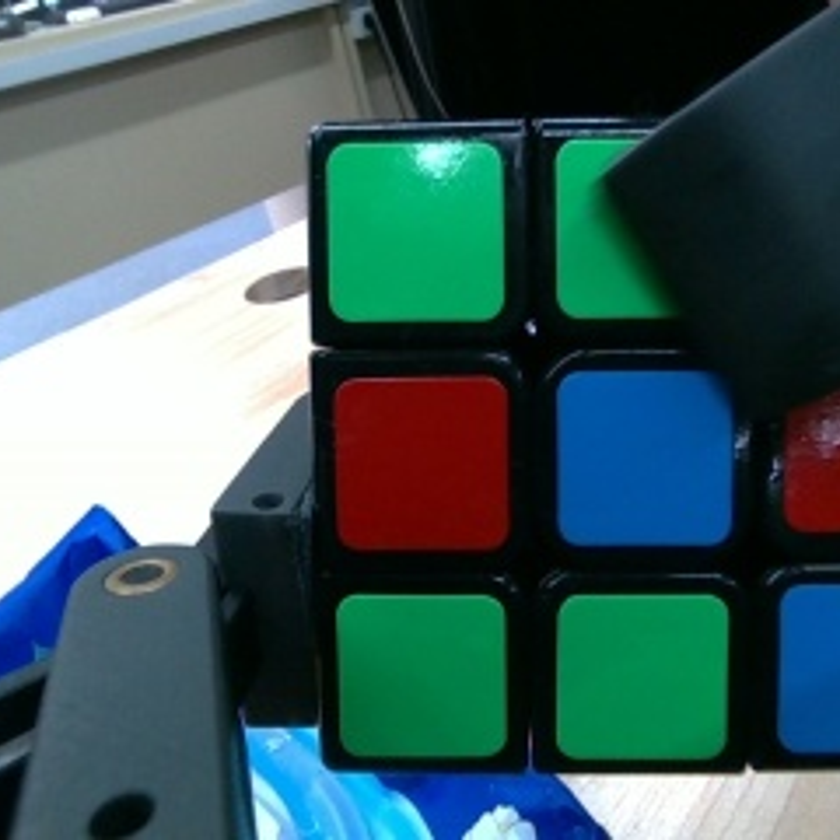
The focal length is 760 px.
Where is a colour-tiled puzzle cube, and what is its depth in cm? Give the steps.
Location: (642, 579)
Edges: (642, 124), (642, 768)
Span in the image = 768 - 124 = 644 px
Physical span: about 5.7 cm
Distance from the camera = focal length * physical span / span in the image = 760 * 5.7 / 644 = 6.7 cm
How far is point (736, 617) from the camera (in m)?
0.067
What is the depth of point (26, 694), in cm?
6.6
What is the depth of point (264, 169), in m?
1.745
